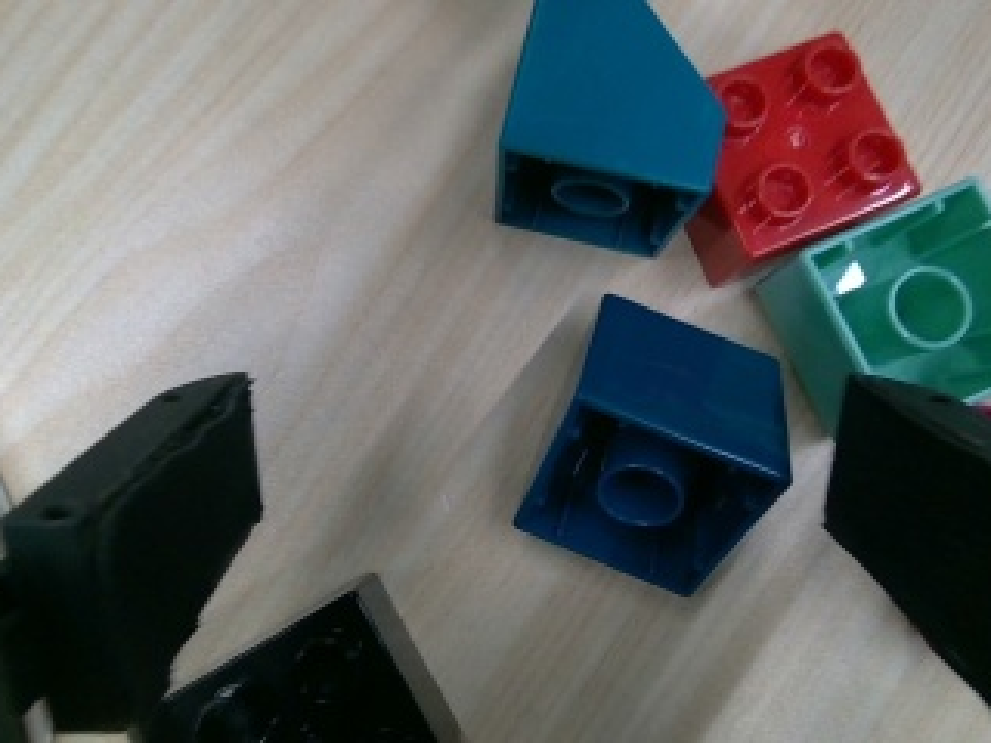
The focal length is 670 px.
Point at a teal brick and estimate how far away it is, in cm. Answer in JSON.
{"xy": [605, 125], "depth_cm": 9.8}
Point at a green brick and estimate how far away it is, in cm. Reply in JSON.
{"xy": [921, 304], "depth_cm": 10.9}
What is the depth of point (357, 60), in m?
0.134
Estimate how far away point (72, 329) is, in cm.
12.6
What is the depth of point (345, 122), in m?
0.132
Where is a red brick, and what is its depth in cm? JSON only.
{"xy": [800, 147], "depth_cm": 11.2}
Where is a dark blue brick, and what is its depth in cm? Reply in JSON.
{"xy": [661, 450], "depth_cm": 10.0}
